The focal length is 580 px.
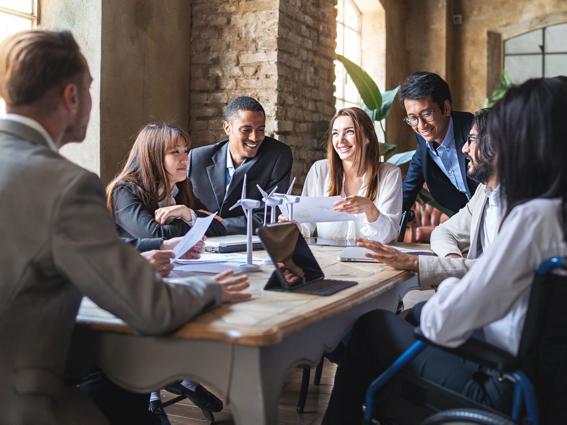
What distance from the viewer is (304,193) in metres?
3.66

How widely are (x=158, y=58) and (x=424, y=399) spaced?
12.5ft

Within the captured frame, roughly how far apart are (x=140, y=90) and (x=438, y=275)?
299 cm

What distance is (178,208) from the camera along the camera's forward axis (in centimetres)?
279

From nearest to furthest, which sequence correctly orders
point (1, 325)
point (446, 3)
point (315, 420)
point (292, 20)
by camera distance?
point (1, 325) → point (315, 420) → point (292, 20) → point (446, 3)

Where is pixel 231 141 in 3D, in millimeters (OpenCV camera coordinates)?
(-370, -503, 4141)

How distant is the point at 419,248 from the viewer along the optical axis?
2.94 m

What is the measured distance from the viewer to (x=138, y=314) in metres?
1.26

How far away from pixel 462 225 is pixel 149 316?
1.91m

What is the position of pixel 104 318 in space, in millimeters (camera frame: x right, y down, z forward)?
(-436, 257, 1426)

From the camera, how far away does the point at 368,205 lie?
2996 mm

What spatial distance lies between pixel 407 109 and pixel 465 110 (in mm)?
5572

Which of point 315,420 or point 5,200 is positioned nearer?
point 5,200

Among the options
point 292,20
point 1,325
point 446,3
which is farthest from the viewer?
point 446,3

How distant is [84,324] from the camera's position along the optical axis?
1.42 metres

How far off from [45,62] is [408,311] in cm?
159

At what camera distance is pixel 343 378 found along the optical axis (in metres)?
1.81

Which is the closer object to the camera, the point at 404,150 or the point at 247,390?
the point at 247,390

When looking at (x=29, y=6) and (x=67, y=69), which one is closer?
(x=67, y=69)

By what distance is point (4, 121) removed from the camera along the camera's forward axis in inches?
53.0

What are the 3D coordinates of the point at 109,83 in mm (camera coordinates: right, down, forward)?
(-1208, -894, 4059)

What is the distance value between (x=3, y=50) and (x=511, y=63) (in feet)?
29.0

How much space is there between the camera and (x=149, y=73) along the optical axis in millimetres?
4520
